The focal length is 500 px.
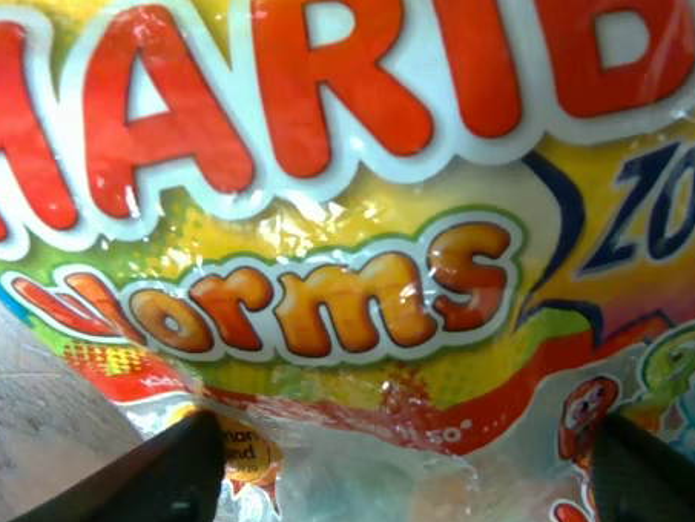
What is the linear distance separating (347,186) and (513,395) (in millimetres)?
36

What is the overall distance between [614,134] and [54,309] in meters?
0.073

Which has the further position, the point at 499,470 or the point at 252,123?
the point at 499,470

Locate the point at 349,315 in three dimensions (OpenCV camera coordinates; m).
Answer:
(0.000, 0.006, 0.059)

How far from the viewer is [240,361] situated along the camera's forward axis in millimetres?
68

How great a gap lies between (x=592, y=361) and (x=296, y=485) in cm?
5.8

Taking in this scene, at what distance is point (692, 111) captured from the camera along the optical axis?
0.154 feet

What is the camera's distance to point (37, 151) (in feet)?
0.184

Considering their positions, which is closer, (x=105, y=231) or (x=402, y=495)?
(x=105, y=231)

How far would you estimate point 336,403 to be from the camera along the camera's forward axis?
0.068 metres

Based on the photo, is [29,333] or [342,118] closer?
[342,118]

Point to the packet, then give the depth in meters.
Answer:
(399, 218), 0.052 meters

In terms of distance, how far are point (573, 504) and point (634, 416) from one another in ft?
0.067

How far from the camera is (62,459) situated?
115 millimetres

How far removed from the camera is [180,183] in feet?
0.181

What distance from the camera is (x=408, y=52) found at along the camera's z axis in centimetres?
4.5

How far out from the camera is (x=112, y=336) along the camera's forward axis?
0.241 ft

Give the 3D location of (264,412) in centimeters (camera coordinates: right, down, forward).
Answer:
(-1.2, 2.3, 7.6)
